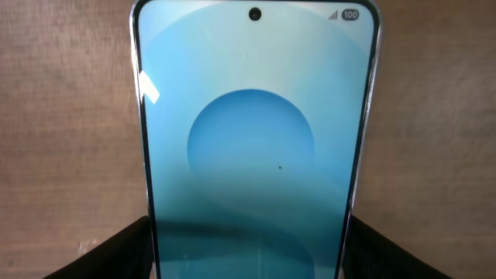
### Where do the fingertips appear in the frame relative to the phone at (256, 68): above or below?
Below.

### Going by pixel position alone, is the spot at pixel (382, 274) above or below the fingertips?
Below.

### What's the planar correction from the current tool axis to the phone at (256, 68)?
3 mm to the right, then 59 mm up.

